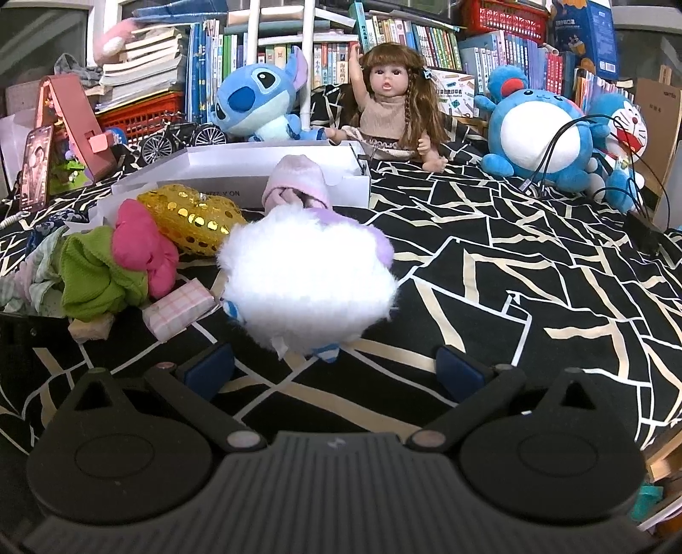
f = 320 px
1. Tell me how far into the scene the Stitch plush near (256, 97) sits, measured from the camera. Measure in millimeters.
437
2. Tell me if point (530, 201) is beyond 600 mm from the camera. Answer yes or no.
No.
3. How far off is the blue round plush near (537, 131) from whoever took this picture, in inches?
16.1
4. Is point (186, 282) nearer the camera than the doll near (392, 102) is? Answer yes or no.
Yes.
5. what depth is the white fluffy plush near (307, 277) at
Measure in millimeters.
141
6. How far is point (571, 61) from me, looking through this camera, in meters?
0.475
